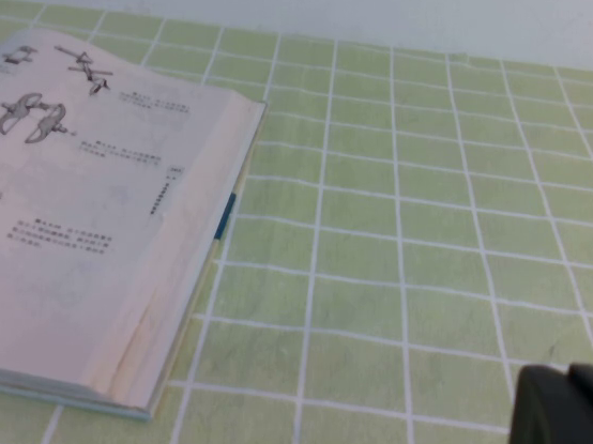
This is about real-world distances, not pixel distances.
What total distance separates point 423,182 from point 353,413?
0.619ft

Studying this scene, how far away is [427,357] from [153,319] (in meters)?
0.130

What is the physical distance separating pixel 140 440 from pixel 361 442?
8.9 cm

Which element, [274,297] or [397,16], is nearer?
[274,297]

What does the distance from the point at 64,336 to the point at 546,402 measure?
228 millimetres

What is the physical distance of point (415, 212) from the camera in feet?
1.299

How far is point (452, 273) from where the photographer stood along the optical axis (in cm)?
35.7

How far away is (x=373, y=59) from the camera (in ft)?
1.811

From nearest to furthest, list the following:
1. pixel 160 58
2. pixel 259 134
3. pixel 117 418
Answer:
pixel 117 418 < pixel 259 134 < pixel 160 58

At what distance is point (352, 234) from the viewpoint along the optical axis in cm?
37.2

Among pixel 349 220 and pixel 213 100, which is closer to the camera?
pixel 349 220

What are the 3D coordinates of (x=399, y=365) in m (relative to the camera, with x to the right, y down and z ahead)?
(0.048, 0.067, 0.303)

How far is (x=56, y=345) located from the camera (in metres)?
0.275

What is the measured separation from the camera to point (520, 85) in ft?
1.797

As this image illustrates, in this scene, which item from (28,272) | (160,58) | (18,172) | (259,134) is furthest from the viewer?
(160,58)

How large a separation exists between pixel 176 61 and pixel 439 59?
0.225 meters

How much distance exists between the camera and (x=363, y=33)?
0.573 meters

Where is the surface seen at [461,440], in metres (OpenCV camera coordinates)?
(0.071, 0.093, 0.276)

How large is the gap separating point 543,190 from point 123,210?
26.8cm

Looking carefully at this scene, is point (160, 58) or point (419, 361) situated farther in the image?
point (160, 58)

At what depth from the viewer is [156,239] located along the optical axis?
1.108 feet

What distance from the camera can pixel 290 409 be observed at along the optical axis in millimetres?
277

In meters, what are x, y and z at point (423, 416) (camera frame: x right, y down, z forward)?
(0.055, 0.085, 0.282)
